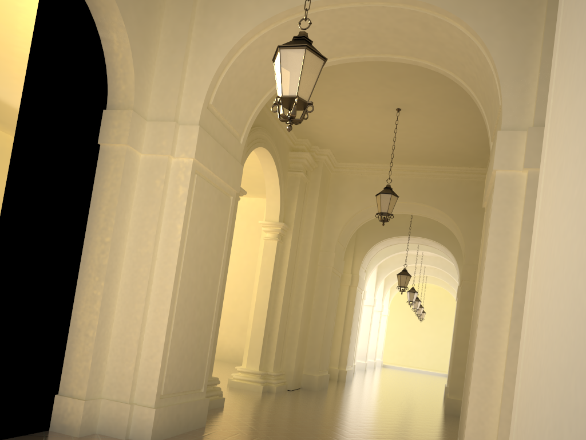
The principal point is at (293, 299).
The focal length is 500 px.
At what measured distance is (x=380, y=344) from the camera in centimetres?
3481

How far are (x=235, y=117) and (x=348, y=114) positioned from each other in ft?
16.0

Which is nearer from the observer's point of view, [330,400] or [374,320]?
[330,400]

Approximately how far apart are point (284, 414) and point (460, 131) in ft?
24.3

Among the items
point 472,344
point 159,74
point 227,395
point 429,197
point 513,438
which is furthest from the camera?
point 429,197

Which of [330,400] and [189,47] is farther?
[330,400]

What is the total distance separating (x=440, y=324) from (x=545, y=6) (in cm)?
3522

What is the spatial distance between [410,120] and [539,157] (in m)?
6.63

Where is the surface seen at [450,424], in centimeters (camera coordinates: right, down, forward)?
(356, 282, 1133)

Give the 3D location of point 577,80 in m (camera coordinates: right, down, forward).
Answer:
(0.96, -0.74, 1.69)

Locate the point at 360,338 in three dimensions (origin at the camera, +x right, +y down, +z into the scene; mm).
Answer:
(3700, 2134, 27577)

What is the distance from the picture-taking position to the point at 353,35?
6732mm

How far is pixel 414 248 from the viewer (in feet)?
77.0

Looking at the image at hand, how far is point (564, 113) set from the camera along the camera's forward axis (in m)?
1.85

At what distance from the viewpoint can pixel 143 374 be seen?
20.5ft

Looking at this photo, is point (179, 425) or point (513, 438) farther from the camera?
point (179, 425)

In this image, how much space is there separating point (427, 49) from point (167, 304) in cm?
474

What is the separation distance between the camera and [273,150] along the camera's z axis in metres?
11.9

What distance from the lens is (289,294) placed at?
13437 mm

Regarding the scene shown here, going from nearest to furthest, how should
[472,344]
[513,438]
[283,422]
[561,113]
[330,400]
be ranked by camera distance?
[561,113] < [513,438] < [472,344] < [283,422] < [330,400]

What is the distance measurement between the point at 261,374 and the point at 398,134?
6.69 meters

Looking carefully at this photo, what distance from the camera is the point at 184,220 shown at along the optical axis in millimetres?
6331

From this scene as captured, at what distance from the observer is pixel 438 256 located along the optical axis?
26.8 m
